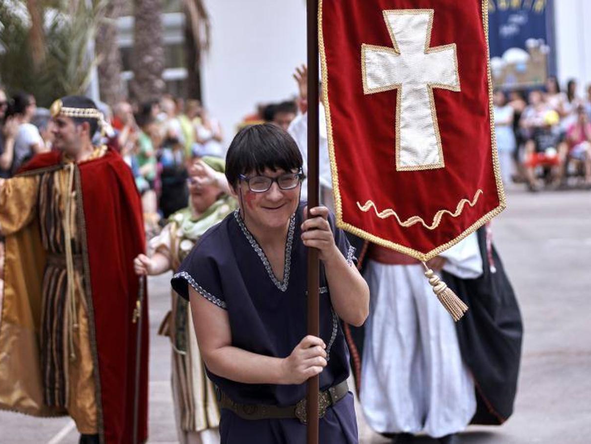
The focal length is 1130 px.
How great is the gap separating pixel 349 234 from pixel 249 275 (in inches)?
98.6

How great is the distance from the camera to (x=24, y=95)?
957cm

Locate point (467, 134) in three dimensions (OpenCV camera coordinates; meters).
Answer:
(0.50, -0.25, 3.27)

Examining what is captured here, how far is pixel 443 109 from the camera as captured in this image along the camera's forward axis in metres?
3.22

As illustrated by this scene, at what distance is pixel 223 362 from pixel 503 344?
9.52 ft

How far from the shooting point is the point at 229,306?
10.4ft

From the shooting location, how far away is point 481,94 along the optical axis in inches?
129

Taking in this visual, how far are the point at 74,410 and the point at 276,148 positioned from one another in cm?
273

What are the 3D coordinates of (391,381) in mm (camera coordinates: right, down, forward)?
(479, 796, 5665)

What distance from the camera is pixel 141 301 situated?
18.1 ft

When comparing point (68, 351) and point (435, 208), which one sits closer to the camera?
point (435, 208)

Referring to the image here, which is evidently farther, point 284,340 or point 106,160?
point 106,160

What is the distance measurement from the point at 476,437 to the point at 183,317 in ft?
6.10

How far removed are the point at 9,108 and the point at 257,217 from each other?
674 cm

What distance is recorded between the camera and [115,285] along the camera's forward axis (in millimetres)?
5420

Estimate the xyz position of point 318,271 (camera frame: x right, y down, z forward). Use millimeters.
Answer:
(64, 136, 3111)

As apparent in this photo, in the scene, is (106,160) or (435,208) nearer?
(435,208)

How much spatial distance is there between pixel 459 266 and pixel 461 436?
1089 millimetres

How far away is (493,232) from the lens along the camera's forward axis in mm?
15357

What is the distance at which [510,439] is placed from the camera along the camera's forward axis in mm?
6082

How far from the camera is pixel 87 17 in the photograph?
16.3m
